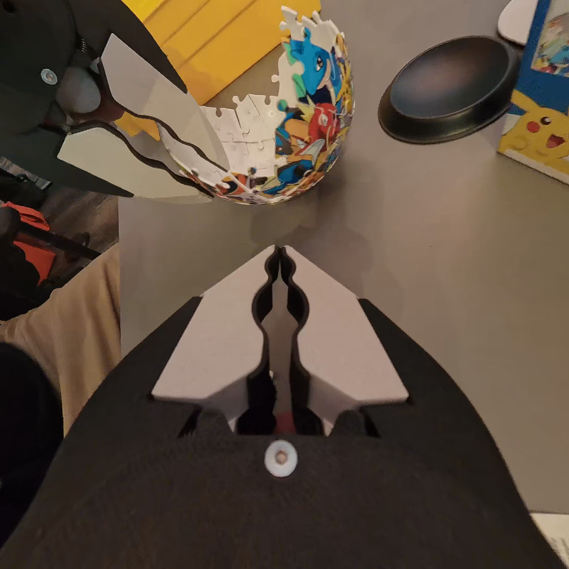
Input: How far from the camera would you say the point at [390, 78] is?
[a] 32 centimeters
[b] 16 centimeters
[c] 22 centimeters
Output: c
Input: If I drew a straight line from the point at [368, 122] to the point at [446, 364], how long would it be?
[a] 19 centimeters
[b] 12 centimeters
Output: a
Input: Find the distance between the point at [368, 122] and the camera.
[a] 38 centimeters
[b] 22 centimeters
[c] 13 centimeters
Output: b
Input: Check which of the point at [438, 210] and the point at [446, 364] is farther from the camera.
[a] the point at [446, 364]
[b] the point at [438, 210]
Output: b
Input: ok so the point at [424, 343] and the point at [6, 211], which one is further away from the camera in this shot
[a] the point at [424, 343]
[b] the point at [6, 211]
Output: b
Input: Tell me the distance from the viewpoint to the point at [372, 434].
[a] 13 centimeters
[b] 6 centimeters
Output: b
